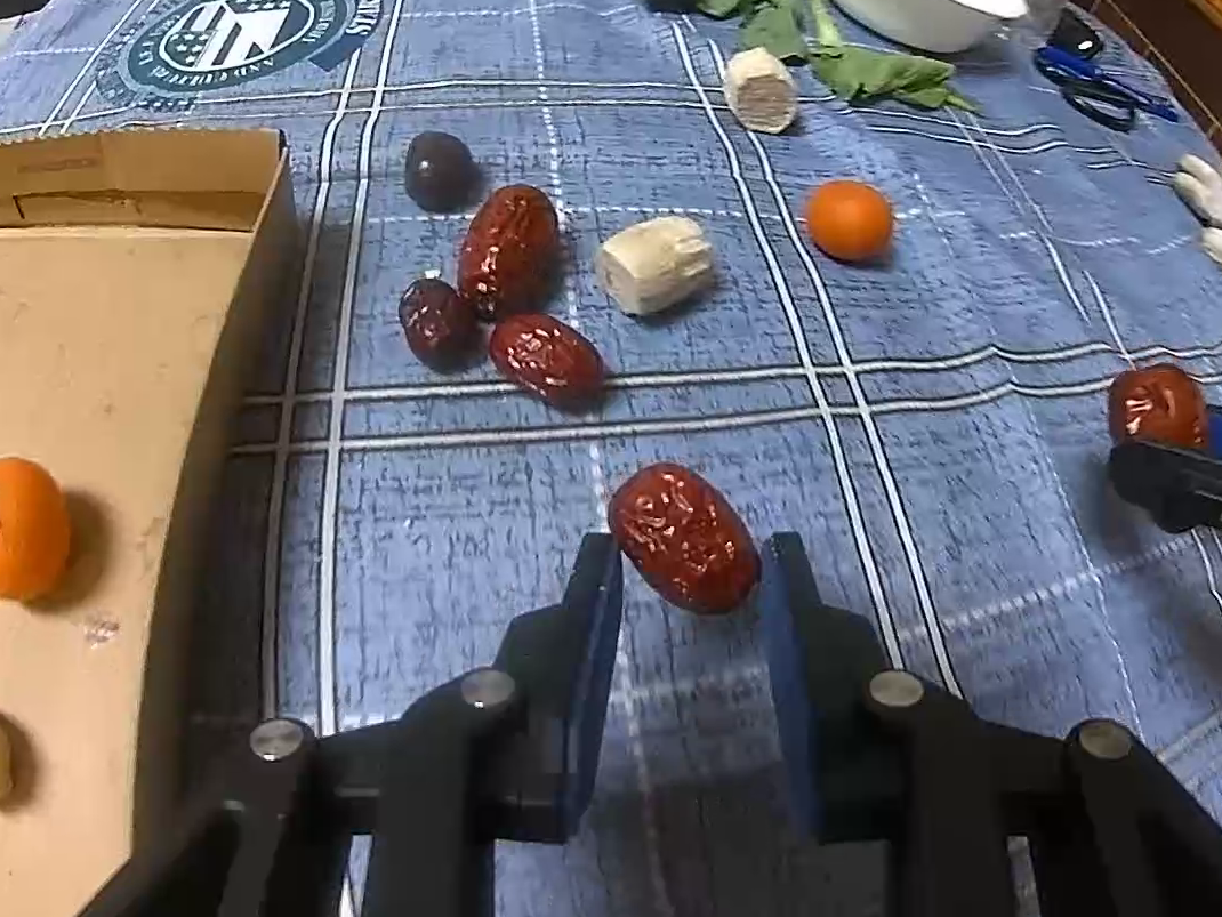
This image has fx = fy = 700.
Prompt: gripper aperture needed for the small orange @ (x=846, y=216)? Answer in centimeters. Just the number.
Response: 3

